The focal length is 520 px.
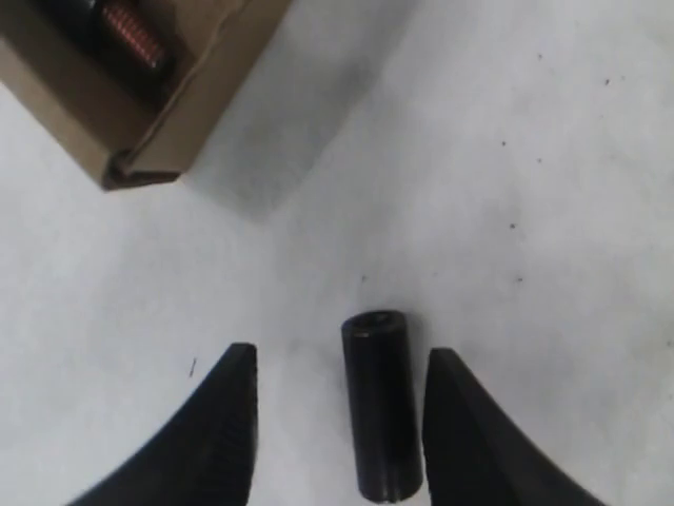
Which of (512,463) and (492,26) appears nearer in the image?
(512,463)

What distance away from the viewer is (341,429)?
0.150 m

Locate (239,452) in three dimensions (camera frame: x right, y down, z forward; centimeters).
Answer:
(-2.2, 5.0, 11.8)

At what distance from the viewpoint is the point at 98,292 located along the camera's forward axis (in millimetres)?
146

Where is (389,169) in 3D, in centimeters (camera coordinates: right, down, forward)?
(1.4, -1.6, 13.9)

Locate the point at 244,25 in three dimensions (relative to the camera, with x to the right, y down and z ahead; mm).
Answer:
(-21, -46, 118)

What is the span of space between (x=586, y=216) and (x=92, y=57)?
136mm

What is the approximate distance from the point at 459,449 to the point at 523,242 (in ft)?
0.187

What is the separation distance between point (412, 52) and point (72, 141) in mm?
83

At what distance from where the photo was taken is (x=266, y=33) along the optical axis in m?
0.130

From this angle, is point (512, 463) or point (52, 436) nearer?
point (512, 463)

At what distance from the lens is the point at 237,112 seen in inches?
5.38

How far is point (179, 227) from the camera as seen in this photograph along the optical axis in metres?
0.142

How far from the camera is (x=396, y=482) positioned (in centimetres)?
13.0

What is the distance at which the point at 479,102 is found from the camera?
0.136 metres

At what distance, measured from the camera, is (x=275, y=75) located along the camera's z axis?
135 mm

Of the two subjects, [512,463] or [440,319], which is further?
[440,319]

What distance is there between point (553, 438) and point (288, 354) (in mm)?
78

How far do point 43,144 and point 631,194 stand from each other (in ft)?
0.514

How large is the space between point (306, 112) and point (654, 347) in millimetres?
113

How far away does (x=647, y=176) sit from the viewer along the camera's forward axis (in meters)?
0.137
